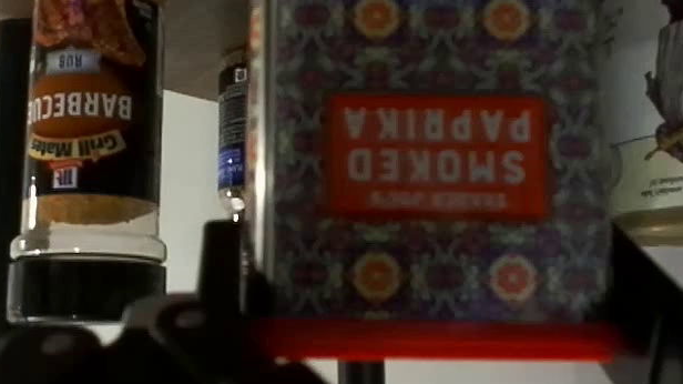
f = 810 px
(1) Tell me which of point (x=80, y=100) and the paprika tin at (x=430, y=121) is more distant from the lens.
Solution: point (x=80, y=100)
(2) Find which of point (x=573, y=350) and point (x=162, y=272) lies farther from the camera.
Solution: point (x=162, y=272)
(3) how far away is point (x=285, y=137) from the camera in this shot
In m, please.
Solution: 0.137 m
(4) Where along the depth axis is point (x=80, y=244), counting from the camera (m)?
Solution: 0.266 m
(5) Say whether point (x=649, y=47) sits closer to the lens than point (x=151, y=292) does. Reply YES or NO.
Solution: NO
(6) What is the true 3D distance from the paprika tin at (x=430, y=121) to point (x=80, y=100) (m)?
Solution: 0.171 m
